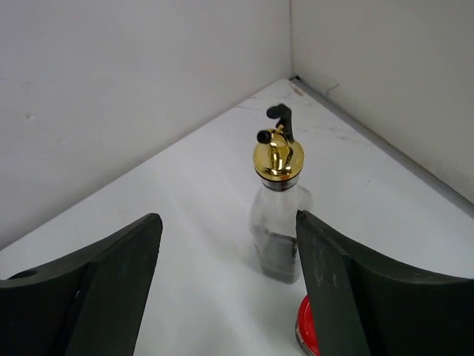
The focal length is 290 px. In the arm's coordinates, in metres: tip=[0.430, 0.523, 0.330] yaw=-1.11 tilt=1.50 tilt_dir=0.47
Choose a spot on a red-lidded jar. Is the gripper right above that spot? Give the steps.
Red-lidded jar: pixel (306, 337)
Going straight down, the gripper lands at: (261, 323)
Gap right in the image ≈ 0.045 m
Gap up in the image ≈ -0.035 m
Image right, in the arm's axes = (cos(yaw), sin(yaw)) = (cos(-1.11), sin(-1.11)) = (0.445, -0.896)
Image up, in the arm's axes = (-sin(yaw), cos(yaw)) = (0.896, 0.445)
Move = gap right × image right + gap up × image up = 0.045 × (0.445, -0.896) + (-0.035) × (0.896, 0.445) = (-0.011, -0.056) m
Target = tip + move = (0.430, 0.523) + (-0.011, -0.056) = (0.419, 0.467) m
Distance to move = √((-0.011)² + (-0.056)²) = 0.057 m
Lined up (within 0.02 m)? 0.057 ≥ 0.02, so no
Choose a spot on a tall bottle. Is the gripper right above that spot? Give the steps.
Tall bottle: pixel (278, 155)
Going straight down, the gripper lands at: (261, 323)
Gap right in the image ≈ 0.029 m
Gap up in the image ≈ 0.052 m
Image right, in the arm's axes = (cos(yaw), sin(yaw)) = (cos(-1.11), sin(-1.11)) = (0.445, -0.896)
Image up, in the arm's axes = (-sin(yaw), cos(yaw)) = (0.896, 0.445)
Move = gap right × image right + gap up × image up = 0.029 × (0.445, -0.896) + 0.052 × (0.896, 0.445) = (0.059, -0.003) m
Target = tip + move = (0.430, 0.523) + (0.059, -0.003) = (0.489, 0.520) m
Distance to move = √(0.059² + (-0.003)²) = 0.059 m
Lined up (within 0.02 m)? 0.059 ≥ 0.02, so no
